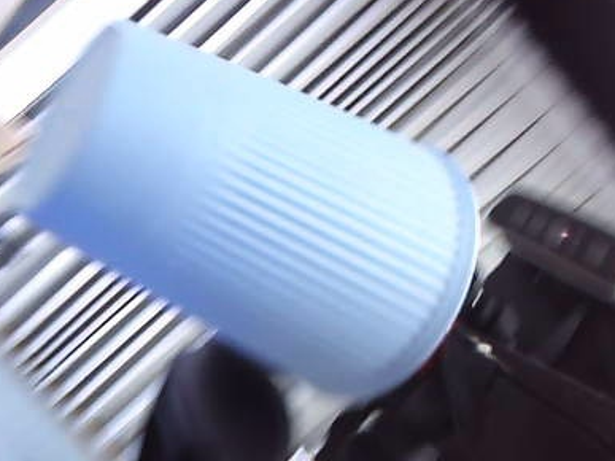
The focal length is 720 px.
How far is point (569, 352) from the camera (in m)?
0.32
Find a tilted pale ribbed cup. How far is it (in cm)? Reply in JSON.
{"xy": [240, 209], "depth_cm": 18.3}
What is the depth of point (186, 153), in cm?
18.3
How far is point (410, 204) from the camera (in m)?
0.19
